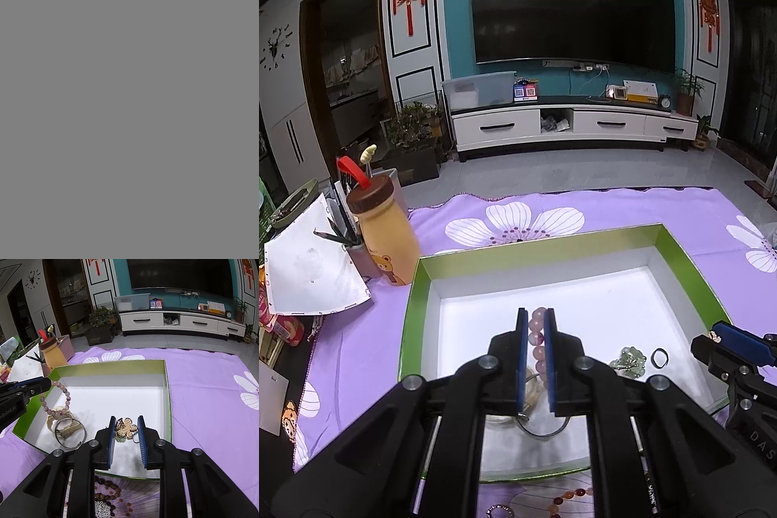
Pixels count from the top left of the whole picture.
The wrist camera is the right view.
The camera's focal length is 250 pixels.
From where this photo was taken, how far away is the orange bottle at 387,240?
Close to 10.5 inches.
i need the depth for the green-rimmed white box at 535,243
The green-rimmed white box at 535,243 sits about 9.6 inches away.
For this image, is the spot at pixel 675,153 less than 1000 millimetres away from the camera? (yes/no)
no
